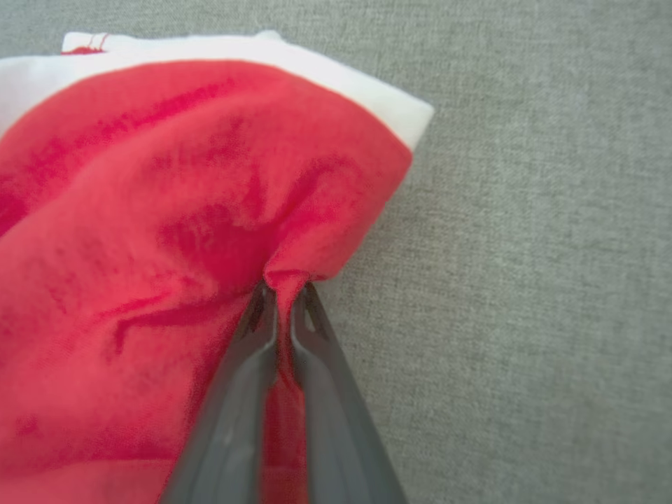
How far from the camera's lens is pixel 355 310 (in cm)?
9.9

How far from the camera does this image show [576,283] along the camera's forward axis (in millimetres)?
94

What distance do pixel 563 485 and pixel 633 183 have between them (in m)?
0.079

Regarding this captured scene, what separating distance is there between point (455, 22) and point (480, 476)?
0.428 ft

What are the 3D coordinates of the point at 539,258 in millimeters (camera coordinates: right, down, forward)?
(53, 2, 96)

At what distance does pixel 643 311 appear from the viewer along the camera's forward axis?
0.092 m

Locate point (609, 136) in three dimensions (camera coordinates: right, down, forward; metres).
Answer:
(0.074, -0.031, 0.100)

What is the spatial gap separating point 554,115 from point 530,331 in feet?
0.198

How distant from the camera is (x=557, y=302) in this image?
0.309 feet

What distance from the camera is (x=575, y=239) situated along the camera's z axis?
0.096 m

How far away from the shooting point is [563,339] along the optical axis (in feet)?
0.304

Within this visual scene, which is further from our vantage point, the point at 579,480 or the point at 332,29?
the point at 332,29

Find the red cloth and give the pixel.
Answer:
(127,246)

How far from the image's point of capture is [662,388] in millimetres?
89

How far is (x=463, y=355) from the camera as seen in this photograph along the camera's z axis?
0.095 metres
